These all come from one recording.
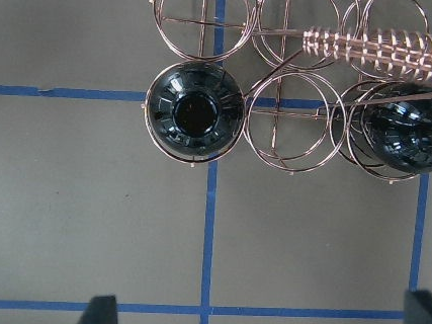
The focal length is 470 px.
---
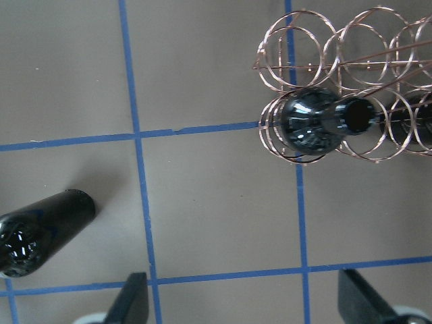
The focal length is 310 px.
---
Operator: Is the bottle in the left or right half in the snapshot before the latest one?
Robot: right
